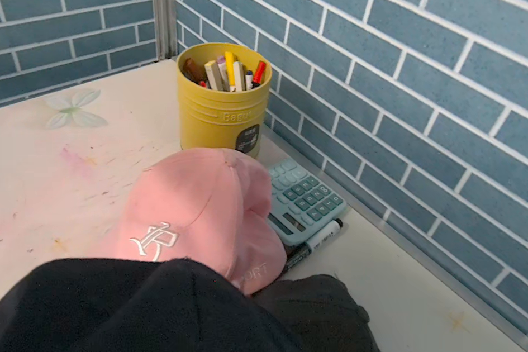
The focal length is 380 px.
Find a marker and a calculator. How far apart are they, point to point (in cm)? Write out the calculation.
Marker: at (305, 249), depth ~ 47.2 cm
Calculator: at (305, 204), depth ~ 51.2 cm
Gap across the image ~ 4.8 cm
Depth gap = 51.2 - 47.2 = 4.0 cm
Total distance = sqrt(gap across the image**2 + depth gap**2) = sqrt(4.8**2 + 4.0**2) = 6.2 cm
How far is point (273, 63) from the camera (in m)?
0.613
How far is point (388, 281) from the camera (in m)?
0.470
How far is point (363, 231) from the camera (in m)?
0.523
